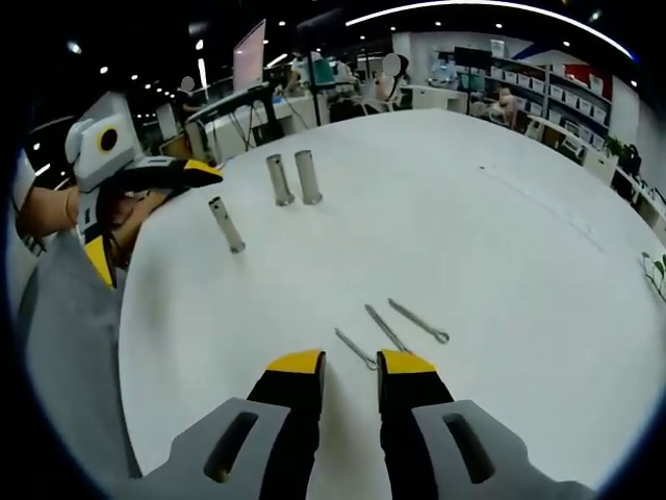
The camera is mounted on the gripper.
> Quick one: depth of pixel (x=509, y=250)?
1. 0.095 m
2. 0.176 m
2
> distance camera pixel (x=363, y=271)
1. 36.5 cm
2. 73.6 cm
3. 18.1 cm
3
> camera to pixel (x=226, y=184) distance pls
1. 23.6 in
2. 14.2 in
2
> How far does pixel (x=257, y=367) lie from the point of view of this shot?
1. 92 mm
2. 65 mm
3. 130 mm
3
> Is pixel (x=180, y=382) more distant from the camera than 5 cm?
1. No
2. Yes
2
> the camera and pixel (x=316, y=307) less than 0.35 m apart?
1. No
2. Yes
2
